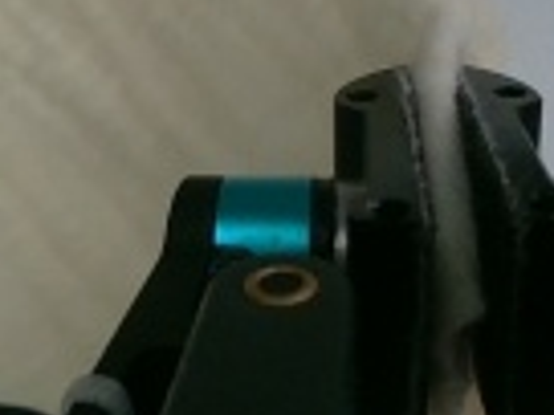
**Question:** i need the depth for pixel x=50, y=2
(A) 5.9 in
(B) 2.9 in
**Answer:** (A) 5.9 in

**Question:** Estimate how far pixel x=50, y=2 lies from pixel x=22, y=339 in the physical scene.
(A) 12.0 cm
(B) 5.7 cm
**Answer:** (B) 5.7 cm

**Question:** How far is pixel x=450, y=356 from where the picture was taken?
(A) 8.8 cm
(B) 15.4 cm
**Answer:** (A) 8.8 cm

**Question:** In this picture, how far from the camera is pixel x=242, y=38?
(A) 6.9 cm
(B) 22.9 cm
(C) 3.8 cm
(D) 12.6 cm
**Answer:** (D) 12.6 cm

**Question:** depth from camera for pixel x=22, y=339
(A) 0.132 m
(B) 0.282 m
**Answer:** (A) 0.132 m

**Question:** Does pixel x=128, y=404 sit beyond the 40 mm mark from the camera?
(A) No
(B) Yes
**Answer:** (B) Yes

